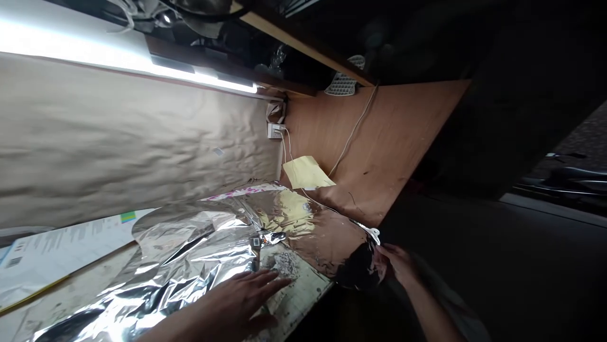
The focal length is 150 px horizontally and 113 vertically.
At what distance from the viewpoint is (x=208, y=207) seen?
0.610 meters

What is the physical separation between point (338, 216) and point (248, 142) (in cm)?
56.3

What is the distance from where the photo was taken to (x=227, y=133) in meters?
0.578

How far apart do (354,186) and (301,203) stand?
0.893 feet

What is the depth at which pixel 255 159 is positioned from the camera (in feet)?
2.404

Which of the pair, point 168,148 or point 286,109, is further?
point 286,109

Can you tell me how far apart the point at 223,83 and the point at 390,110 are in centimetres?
44.0

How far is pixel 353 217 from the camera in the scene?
0.603 metres

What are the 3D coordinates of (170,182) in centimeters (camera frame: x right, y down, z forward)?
(-45.0, 5.4, 52.9)

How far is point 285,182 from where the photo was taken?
0.849 meters

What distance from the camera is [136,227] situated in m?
0.454

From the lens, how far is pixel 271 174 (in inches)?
33.89

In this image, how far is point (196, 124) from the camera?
49.3cm

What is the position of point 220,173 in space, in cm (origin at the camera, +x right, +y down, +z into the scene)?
(-33.0, 1.4, 64.0)

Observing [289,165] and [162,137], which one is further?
[289,165]

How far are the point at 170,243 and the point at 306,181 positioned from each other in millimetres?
534

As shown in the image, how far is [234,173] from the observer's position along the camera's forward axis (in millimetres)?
699

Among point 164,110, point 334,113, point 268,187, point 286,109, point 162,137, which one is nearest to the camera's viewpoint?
point 164,110

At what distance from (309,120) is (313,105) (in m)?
0.073

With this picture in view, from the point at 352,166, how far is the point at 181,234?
0.613m

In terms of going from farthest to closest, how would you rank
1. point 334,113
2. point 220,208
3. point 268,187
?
point 268,187 → point 220,208 → point 334,113

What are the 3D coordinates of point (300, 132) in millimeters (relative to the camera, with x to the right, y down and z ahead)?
(16, -226, 671)

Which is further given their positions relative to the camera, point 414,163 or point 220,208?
point 220,208
